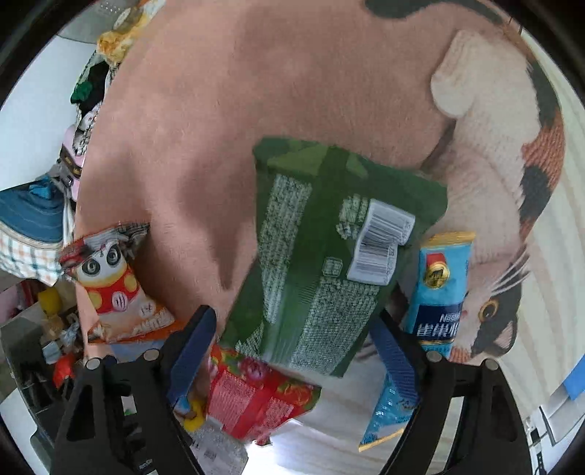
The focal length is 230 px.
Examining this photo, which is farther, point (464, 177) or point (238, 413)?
point (238, 413)

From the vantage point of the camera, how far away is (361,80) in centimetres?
7.7

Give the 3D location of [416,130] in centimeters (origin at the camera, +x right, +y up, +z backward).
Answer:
(5.5, 5.2, -7.9)

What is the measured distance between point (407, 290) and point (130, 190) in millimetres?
179

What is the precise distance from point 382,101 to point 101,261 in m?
0.17

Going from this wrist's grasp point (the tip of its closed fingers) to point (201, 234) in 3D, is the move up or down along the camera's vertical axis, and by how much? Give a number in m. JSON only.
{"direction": "up", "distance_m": 0.044}

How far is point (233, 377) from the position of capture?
4.89 inches

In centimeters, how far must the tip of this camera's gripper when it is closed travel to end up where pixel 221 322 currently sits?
4.8

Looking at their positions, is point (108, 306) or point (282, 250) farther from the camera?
point (108, 306)

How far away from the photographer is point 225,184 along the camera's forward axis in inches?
4.21

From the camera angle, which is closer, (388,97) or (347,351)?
(388,97)

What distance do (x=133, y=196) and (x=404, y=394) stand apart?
18.4 cm

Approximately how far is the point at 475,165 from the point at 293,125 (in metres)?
0.09

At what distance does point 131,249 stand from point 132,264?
0.03m

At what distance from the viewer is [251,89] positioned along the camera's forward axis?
0.09m

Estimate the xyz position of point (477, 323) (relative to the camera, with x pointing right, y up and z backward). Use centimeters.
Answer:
(11.2, -4.6, -9.6)

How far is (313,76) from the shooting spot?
0.08 m

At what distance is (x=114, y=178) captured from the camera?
0.406ft

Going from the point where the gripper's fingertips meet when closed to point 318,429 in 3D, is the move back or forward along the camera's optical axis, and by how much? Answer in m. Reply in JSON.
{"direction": "forward", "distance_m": 0.031}

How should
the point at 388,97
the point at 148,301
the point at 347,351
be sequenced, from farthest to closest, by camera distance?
1. the point at 148,301
2. the point at 347,351
3. the point at 388,97

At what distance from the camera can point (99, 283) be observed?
10.0cm

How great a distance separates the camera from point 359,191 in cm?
6.9

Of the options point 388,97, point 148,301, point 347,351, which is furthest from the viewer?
point 148,301

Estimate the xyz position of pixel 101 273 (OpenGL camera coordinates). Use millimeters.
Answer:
(-115, -16, -101)

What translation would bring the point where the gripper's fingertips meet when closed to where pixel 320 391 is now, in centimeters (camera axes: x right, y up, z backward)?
(2.0, -6.5, -0.7)

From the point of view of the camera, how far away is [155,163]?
0.368ft

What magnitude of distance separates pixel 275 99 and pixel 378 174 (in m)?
0.06
